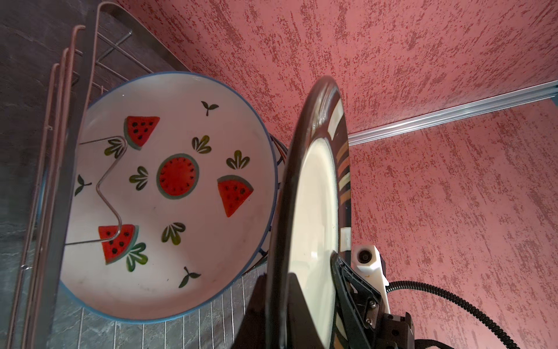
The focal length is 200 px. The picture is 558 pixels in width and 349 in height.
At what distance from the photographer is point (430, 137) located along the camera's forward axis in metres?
0.69

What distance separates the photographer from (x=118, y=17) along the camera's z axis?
0.553 feet

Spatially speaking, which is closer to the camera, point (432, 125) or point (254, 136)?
point (254, 136)

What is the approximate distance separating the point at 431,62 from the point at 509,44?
0.16 metres

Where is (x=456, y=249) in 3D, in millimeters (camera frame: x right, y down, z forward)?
(535, 212, 582)

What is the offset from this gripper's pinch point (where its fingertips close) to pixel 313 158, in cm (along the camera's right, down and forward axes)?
(2.9, -6.2, 6.0)

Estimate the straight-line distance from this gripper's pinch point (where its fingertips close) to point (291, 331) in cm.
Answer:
3.1

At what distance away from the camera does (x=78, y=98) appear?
0.13 m

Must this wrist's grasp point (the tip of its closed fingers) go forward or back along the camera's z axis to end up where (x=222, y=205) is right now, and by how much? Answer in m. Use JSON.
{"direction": "forward", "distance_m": 0.085}

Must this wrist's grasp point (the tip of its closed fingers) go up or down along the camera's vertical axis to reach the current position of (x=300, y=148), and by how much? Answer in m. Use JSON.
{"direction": "up", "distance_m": 0.060}

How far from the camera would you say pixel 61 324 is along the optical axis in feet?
0.58

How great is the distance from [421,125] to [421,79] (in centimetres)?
23.7

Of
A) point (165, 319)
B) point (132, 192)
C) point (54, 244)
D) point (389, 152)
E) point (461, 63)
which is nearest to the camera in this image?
point (54, 244)

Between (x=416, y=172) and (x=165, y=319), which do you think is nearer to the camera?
(x=165, y=319)

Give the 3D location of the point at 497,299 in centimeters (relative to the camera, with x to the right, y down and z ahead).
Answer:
(59.3, 31.7, 52.6)

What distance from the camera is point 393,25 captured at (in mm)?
376

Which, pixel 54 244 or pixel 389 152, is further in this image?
pixel 389 152

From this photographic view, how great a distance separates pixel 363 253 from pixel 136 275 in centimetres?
27.7

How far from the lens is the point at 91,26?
145 millimetres

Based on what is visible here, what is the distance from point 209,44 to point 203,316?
466 millimetres

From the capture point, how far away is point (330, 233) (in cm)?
20.3

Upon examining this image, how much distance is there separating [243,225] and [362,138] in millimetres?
706

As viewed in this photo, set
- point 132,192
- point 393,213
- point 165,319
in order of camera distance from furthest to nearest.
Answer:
1. point 393,213
2. point 132,192
3. point 165,319

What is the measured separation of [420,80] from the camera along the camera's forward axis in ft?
1.71

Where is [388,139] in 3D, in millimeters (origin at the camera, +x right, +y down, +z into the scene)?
(421, -120, 738)

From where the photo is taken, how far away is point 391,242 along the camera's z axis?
0.64m

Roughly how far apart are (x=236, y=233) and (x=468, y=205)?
760 mm
